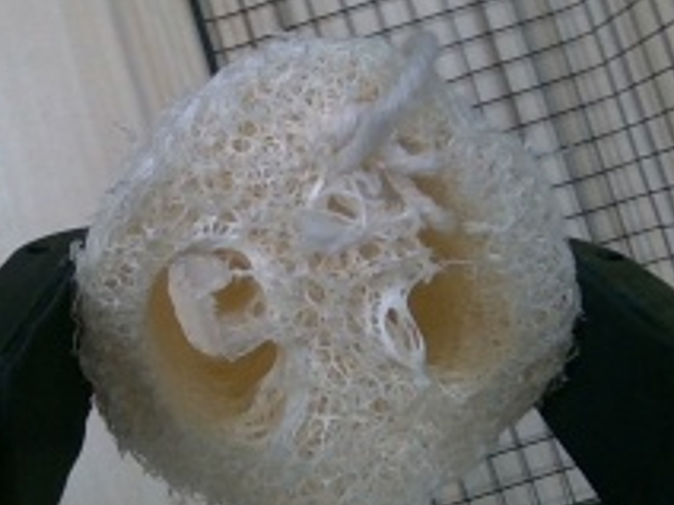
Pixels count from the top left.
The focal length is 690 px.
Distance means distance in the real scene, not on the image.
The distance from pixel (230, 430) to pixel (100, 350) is 0.7 in.
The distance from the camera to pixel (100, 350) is 2.9 in.
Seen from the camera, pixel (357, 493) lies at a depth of 3.0 in.
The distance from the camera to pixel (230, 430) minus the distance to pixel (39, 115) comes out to -7.5 in.
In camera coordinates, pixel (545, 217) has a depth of 2.9 in.
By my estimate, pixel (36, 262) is 3.2 in from the camera.
